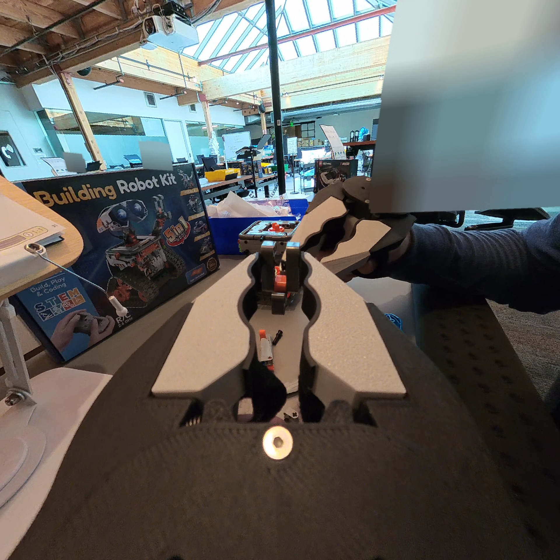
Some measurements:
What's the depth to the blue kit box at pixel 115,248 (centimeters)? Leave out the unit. 35.4
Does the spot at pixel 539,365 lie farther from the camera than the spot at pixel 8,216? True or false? true
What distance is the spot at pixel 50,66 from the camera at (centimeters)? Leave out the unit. 454.3
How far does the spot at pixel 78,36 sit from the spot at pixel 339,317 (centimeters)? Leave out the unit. 688.8
